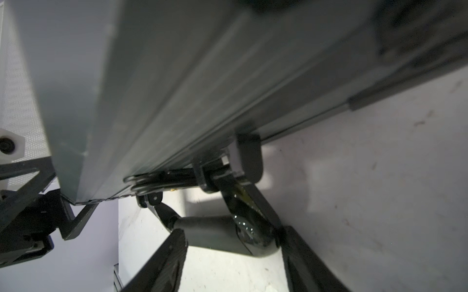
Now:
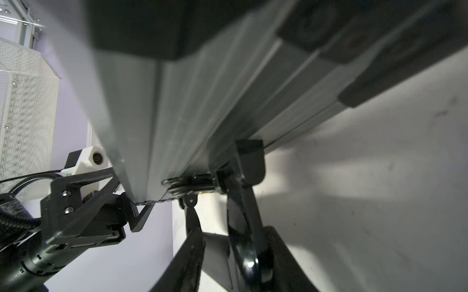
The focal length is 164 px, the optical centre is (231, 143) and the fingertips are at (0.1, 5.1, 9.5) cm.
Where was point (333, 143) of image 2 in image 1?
[319, 142]
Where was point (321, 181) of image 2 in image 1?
[307, 177]
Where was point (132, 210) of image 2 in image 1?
[65, 213]
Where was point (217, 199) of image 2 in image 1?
[183, 195]
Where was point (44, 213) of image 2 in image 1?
out of view
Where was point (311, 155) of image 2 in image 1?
[297, 153]
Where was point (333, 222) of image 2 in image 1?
[317, 216]
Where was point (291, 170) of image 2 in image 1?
[276, 166]
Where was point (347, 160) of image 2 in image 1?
[333, 158]
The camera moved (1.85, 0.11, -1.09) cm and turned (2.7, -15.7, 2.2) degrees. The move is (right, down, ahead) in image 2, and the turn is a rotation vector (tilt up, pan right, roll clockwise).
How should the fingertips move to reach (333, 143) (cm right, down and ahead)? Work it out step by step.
Match in image 1: (319, 142)
Lens distortion: small
Corrected for the turn = (319, 142) rotated by (-2.7, 15.7, -2.2) degrees = (389, 145)
Disparity in x = 389 - 333 = 56 px
Pixels from centre = 389 - 231 = 158 px
Depth = (focal length * move right - pixels from centre * move ahead) / disparity = (164 * 1.85 - 158 * (-1.09)) / 56 = (303.4 - (-172.22)) / 56 = 475.62 / 56 = 8.5 cm
Right of the camera = (x - centre x) * depth / focal length = (333 - 231) * 8.5 / 164 = 5.3 cm
Down from the camera = (y - centre y) * depth / focal length = (143 - 143) * 8.5 / 164 = 0.0 cm
Offset = (right, down, depth) - fingertips = (5.3, 0.0, 8.5) - (0.1, 5.1, 9.5) = (5.2, -5.1, -1.0) cm
Would the fingertips close on that exact spot? no
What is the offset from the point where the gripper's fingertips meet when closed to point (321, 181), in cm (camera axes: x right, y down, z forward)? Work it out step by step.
Match in image 1: (307, 177)
Lens distortion: small
Corrected for the turn = (307, 177) rotated by (-2.7, 15.7, -2.2) degrees = (375, 188)
Disparity in x = 375 - 321 = 54 px
Pixels from centre = 375 - 231 = 144 px
Depth = (focal length * move right - pixels from centre * move ahead) / disparity = (164 * 1.85 - 144 * (-1.09)) / 54 = (303.4 - (-156.96)) / 54 = 460.36 / 54 = 8.5 cm
Right of the camera ≈ 4.7 cm
Down from the camera ≈ 1.8 cm
Offset = (right, down, depth) - fingertips = (4.7, 1.8, 8.5) - (0.1, 5.1, 9.5) = (4.6, -3.3, -1.0) cm
Would the fingertips close on that exact spot? no
